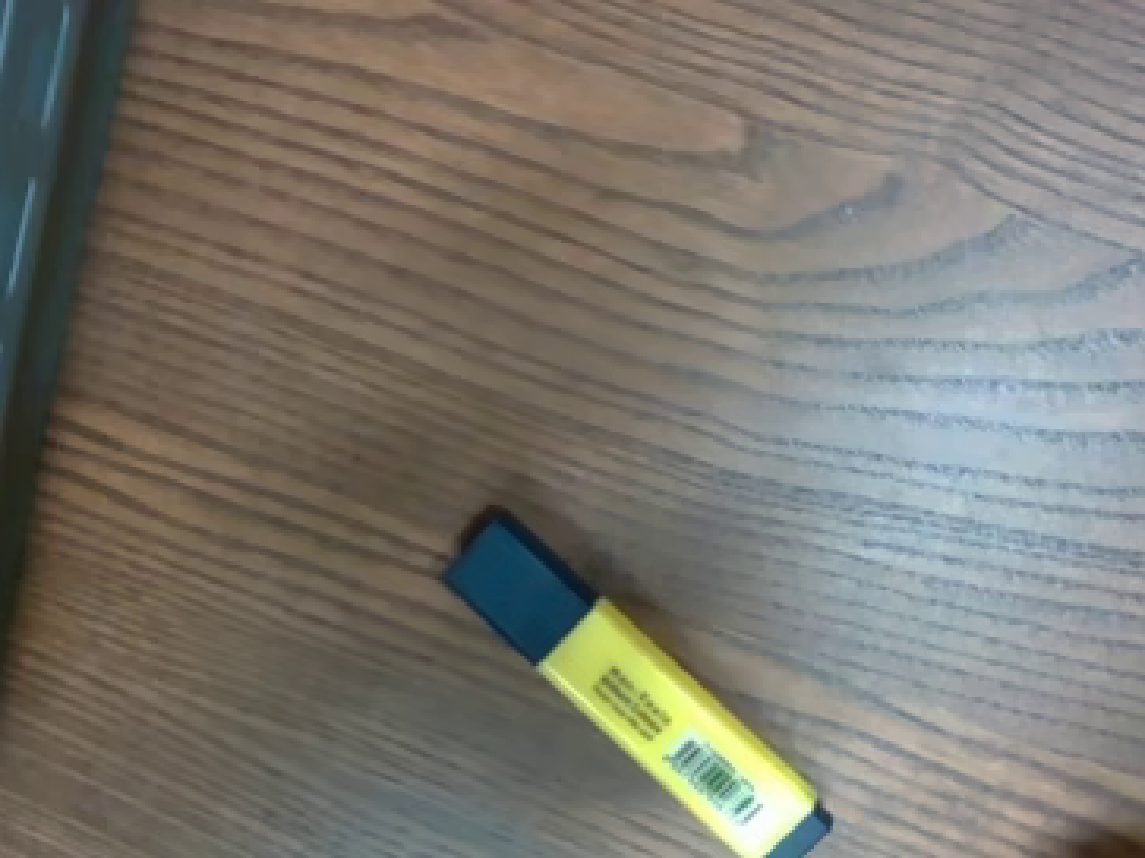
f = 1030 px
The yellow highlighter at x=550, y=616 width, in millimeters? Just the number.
25
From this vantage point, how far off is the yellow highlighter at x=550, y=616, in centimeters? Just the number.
25.1
